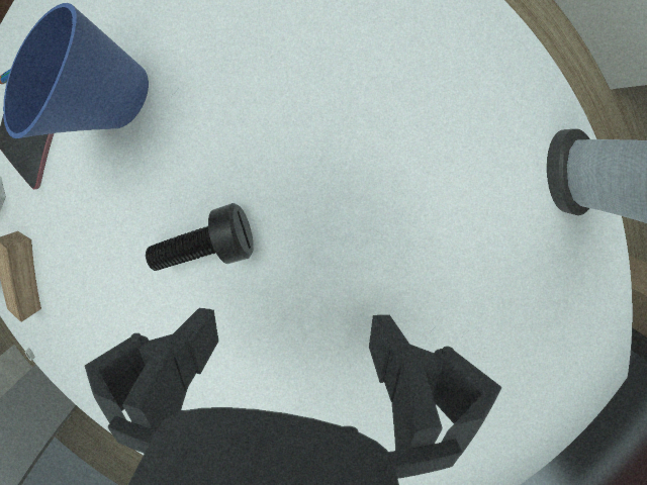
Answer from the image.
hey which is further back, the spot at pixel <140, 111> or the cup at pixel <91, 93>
spot at pixel <140, 111>
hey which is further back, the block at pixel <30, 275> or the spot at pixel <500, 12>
block at pixel <30, 275>
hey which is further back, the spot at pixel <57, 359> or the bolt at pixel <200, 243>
spot at pixel <57, 359>
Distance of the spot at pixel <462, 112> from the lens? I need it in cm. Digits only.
16.9
